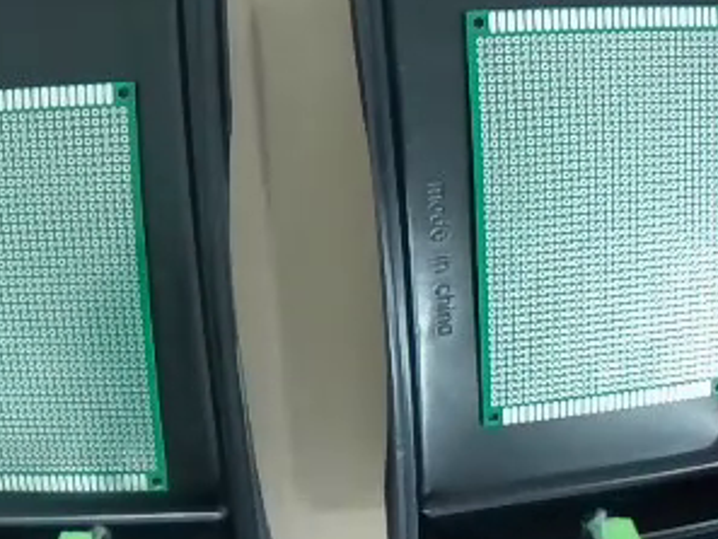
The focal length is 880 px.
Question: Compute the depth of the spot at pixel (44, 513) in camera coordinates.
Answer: 0.251 meters

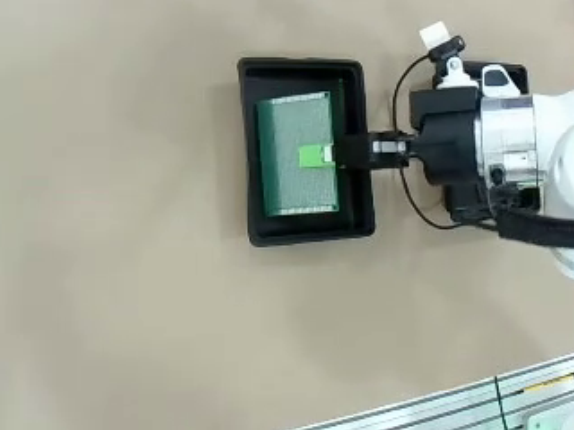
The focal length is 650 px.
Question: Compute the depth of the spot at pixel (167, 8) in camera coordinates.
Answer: 0.644 meters

